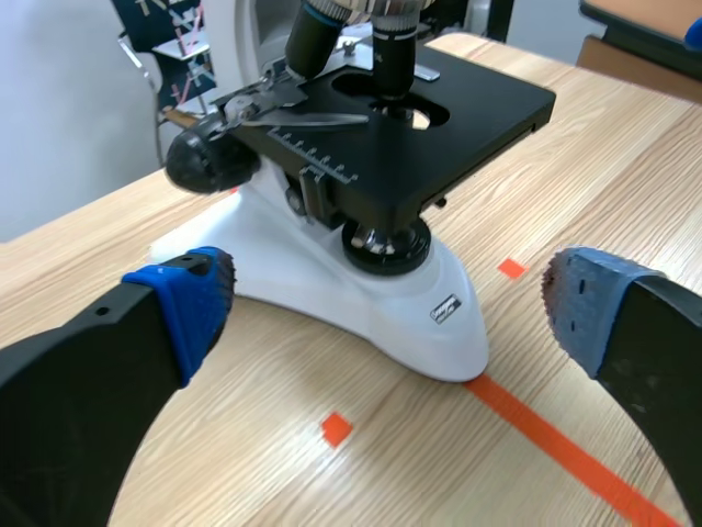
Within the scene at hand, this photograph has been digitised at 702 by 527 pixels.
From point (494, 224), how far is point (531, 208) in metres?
0.050

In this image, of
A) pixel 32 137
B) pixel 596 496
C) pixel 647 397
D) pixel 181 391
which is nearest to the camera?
pixel 647 397

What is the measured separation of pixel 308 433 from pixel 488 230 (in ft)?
0.857

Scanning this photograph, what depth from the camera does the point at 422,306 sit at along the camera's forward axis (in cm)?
29.9

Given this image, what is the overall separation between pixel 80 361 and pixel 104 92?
4.826 ft

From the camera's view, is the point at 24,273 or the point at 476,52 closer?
the point at 24,273

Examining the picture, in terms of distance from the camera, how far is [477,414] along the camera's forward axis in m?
0.308

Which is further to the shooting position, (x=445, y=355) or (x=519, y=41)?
(x=519, y=41)

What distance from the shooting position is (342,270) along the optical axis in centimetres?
31.1

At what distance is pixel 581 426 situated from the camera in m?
0.299

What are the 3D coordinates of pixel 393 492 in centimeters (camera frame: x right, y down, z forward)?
(2.5, 14.3, 27.7)

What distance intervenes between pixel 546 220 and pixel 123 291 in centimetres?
43.1

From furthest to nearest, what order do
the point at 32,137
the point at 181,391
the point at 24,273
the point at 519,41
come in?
the point at 519,41 → the point at 32,137 → the point at 24,273 → the point at 181,391

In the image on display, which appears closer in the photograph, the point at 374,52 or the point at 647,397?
the point at 647,397

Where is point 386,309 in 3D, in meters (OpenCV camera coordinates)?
(0.022, 0.026, 0.297)

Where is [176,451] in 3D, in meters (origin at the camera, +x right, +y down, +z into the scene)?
(-0.125, 0.127, 0.300)

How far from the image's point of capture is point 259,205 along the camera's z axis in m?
0.350

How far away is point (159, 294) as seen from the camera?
9.0 centimetres

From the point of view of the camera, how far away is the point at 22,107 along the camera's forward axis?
44.11 inches

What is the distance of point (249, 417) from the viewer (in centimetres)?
31.5

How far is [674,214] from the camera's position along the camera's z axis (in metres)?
0.434

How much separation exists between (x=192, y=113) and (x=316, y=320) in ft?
3.409

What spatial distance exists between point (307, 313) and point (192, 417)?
115 mm
